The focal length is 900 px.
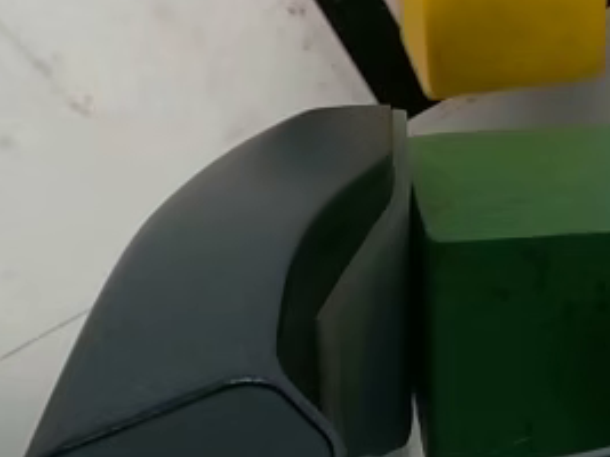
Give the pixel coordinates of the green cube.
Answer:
(563, 279)

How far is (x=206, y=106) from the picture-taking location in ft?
0.91

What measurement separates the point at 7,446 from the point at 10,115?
0.444ft

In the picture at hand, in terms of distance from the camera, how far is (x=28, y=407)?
1.093ft

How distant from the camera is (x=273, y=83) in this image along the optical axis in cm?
27.5

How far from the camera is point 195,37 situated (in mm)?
266

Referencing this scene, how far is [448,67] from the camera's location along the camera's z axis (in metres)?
0.19

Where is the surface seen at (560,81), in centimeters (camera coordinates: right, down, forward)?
(5.7, -3.3, 19.4)

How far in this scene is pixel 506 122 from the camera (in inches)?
11.31

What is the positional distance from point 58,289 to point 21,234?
0.02 metres

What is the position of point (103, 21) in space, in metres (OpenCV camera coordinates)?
(-0.057, -0.059, 0.261)

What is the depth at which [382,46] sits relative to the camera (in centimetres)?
27.1

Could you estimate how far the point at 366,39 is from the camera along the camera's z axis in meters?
0.27
